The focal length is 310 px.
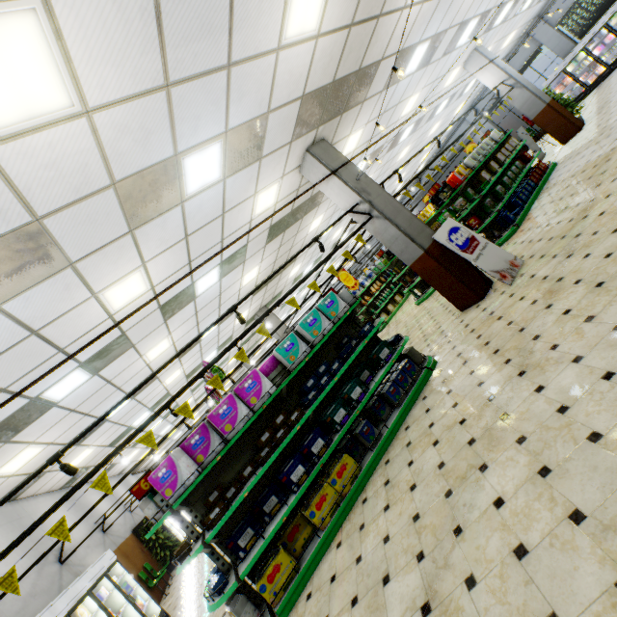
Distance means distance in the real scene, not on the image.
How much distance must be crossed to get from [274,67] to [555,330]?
503 centimetres

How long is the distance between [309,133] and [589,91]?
20.2m

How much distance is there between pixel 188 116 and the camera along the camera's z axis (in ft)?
12.5

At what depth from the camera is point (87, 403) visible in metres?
7.38

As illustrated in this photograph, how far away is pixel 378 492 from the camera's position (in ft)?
13.7

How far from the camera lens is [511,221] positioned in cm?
849

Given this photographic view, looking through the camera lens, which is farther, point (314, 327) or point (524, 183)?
point (524, 183)

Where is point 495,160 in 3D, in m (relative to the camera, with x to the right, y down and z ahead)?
(5.85, -4.64, 9.68)

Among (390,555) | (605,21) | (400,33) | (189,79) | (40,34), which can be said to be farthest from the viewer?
(605,21)

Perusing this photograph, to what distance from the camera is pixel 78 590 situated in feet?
18.7

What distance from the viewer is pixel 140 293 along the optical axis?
19.0 ft

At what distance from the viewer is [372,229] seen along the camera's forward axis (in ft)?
23.2

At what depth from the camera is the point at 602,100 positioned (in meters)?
12.3

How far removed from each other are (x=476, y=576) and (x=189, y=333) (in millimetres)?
8827

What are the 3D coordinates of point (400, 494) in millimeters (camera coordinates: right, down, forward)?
(1112, 2242, 3727)

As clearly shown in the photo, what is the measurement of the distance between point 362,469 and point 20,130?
554cm

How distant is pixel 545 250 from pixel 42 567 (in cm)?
1267

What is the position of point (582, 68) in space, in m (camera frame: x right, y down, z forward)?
(14.88, -13.00, 16.73)

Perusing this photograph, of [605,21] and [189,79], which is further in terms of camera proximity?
[605,21]

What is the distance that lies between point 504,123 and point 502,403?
87.6ft

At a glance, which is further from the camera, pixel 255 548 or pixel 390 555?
pixel 255 548

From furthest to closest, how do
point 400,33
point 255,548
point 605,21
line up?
1. point 605,21
2. point 400,33
3. point 255,548

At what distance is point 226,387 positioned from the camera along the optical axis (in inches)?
1064
